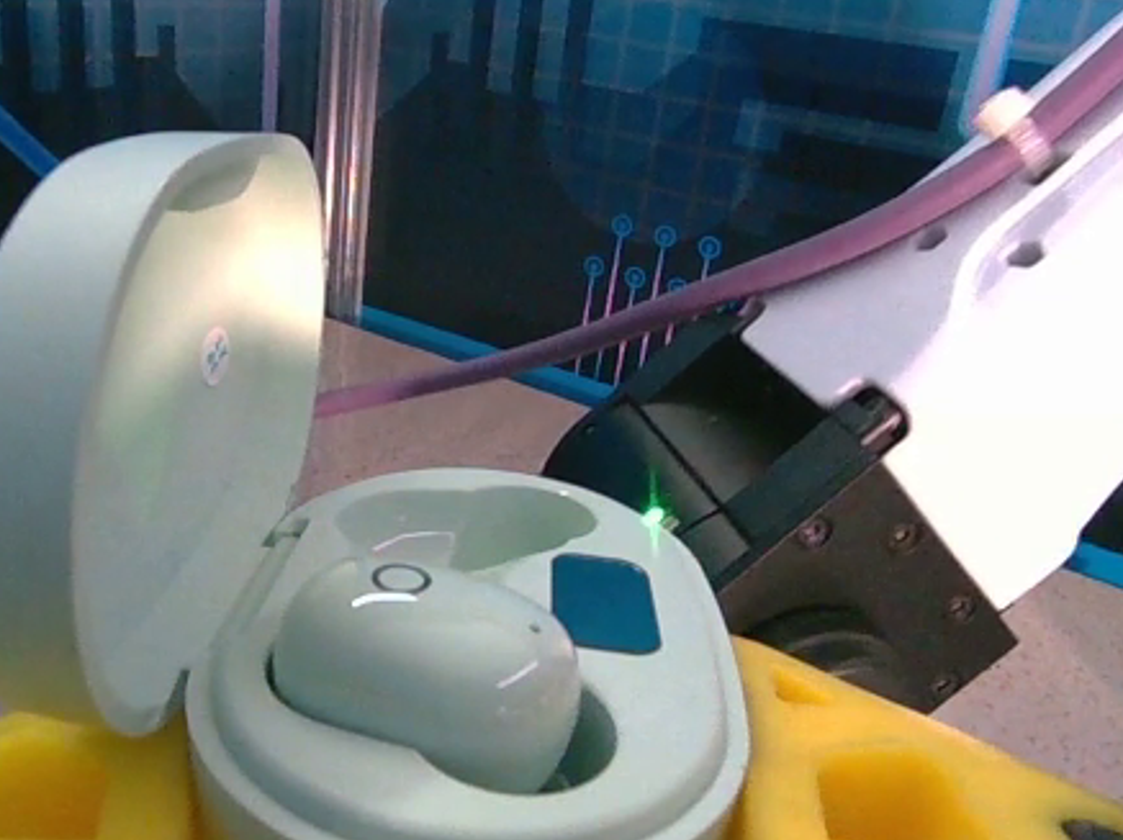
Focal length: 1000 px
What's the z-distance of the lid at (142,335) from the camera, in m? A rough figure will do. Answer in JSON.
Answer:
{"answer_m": 0.07}
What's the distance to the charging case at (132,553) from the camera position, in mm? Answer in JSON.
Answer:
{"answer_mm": 65}
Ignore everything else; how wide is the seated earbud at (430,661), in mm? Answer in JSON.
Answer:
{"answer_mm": 11}
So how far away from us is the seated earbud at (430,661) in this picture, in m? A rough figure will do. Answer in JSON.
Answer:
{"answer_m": 0.06}
